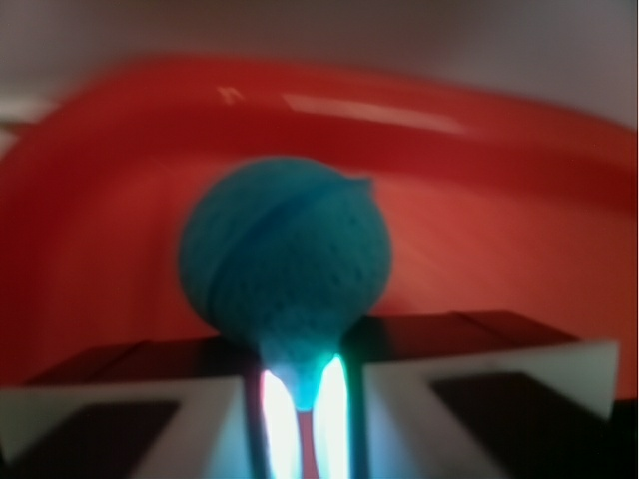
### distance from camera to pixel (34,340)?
approx. 9.3 cm

